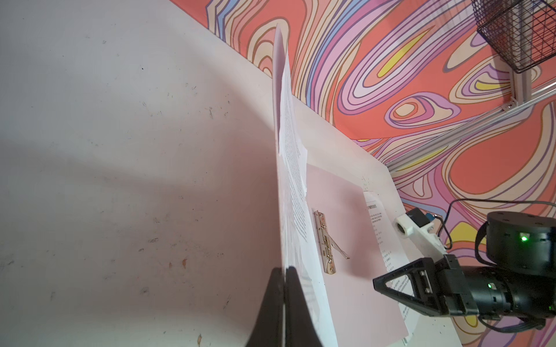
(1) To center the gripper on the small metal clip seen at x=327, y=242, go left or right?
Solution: right
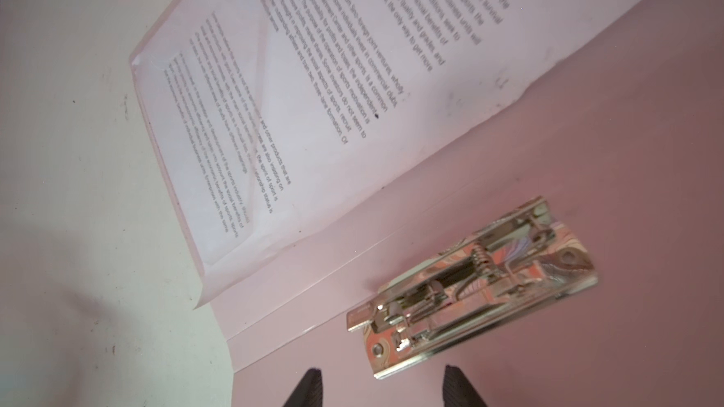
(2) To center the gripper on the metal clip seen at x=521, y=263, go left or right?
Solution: right
